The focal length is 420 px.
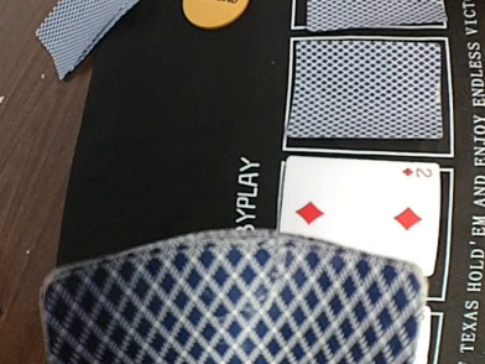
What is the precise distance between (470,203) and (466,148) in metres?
0.030

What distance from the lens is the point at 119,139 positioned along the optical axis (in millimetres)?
268

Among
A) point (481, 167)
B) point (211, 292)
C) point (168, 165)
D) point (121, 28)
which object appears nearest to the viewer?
point (211, 292)

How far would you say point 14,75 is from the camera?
32.4cm

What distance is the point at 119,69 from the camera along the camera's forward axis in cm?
27.7

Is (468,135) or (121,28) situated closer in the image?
(468,135)

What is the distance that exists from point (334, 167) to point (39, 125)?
23.0cm

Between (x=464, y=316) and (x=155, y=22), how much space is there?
270 millimetres

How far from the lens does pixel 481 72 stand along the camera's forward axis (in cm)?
20.3

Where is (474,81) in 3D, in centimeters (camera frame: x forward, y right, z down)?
(20.5, 13.1, -5.4)

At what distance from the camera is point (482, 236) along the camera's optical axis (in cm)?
19.5

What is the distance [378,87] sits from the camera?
22.2cm

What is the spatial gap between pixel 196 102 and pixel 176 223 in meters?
0.076

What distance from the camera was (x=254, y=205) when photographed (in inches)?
9.25

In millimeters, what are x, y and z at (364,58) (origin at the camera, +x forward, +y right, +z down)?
(223, 70, -69)

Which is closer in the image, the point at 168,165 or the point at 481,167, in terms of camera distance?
the point at 481,167

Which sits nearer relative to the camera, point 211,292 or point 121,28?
point 211,292

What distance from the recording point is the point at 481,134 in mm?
201

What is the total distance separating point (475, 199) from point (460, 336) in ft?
0.241

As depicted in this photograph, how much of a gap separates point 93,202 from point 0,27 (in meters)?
0.231

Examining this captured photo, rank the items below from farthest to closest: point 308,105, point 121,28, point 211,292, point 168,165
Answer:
point 121,28
point 168,165
point 308,105
point 211,292

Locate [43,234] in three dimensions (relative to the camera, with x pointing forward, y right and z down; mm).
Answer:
(286, -148, 41)

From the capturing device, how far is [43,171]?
0.965ft
